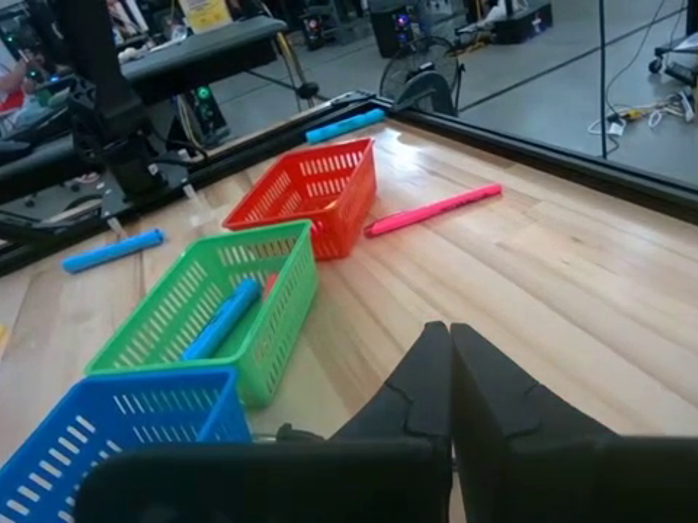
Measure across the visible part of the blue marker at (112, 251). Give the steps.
True span ≈ 12.2 cm
Endpoints: (65, 267), (163, 235)
Span in the image = √((163 - 65)² + (267 - 235)²) = 103 px
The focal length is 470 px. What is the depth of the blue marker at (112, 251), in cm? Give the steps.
Distance from the camera = focal length × true span / span in the image = 470 × 12.2 / 103 = 55.7 cm
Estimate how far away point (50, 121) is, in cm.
95.7
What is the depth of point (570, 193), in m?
0.420
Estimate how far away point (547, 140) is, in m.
2.561
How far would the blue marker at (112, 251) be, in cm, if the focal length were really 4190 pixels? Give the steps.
Distance from the camera = focal length × true span / span in the image = 4190 × 12.2 / 103 = 496.3 cm
